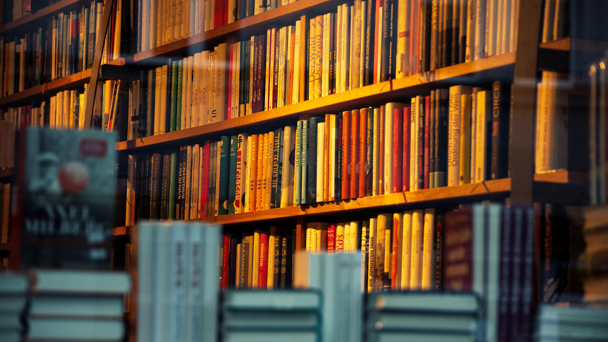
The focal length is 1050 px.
Any idea how wide the hardcover book near (66, 198) is (feet)?
0.5 ft
What is the distance between the camera and the hardcover book near (66, 198) (feet)?
5.3 ft
The red book spine near (427, 140) — how long is it (feet)?
0.7 ft
